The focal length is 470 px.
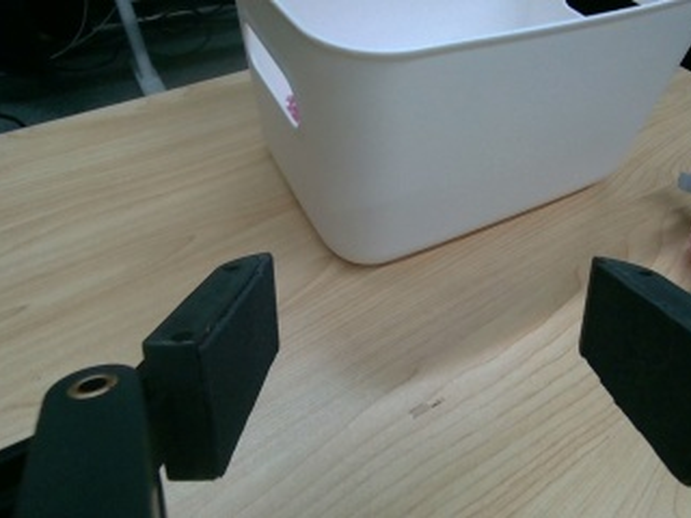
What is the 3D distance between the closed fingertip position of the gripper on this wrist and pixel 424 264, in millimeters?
194

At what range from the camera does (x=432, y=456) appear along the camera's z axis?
0.750 feet

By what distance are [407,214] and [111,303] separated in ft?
0.591

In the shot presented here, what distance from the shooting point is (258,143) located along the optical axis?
1.244 feet

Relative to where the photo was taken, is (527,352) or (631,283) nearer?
(631,283)

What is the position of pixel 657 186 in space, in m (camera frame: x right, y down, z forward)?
(0.248, -0.058, 0.351)

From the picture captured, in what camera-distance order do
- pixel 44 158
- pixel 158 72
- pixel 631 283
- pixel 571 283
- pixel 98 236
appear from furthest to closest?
1. pixel 158 72
2. pixel 44 158
3. pixel 98 236
4. pixel 571 283
5. pixel 631 283

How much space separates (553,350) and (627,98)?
159 mm

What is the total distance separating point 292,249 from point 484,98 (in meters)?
0.155

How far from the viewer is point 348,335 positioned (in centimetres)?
27.1

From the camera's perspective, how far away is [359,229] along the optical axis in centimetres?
26.9

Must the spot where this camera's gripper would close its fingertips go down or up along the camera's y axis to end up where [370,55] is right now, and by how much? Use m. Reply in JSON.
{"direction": "up", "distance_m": 0.088}

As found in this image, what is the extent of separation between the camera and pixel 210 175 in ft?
1.166

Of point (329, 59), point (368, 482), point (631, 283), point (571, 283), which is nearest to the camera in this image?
point (631, 283)

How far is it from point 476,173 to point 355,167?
0.074 m

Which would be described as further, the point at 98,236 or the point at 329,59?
the point at 98,236

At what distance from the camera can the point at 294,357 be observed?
263 millimetres

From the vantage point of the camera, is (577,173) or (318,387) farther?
(577,173)

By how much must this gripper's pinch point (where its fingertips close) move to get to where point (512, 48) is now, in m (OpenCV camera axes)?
(0.053, -0.099, 0.084)

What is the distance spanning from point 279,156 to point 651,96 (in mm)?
243

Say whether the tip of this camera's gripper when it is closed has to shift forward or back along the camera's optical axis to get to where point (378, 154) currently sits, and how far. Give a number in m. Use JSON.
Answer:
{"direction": "forward", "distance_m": 0.110}

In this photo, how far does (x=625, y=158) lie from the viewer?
37.2 cm

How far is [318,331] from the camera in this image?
273mm

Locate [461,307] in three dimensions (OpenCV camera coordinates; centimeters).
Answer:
(7.1, 3.0, 28.2)

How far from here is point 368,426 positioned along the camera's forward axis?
23.9cm

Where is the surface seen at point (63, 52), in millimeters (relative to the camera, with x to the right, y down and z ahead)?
(-971, -714, 1700)

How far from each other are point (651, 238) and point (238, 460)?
0.305 m
